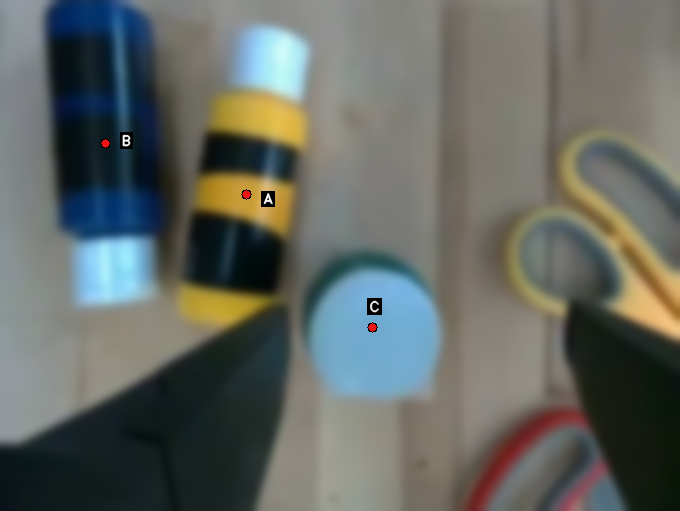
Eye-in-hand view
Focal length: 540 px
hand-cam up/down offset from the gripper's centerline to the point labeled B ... 1.0 in up
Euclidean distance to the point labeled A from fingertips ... 3.6 in
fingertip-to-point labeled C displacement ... 0.5 in to the left, then 0.1 in up, then 0.0 in forward
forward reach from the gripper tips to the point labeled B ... 3.0 in
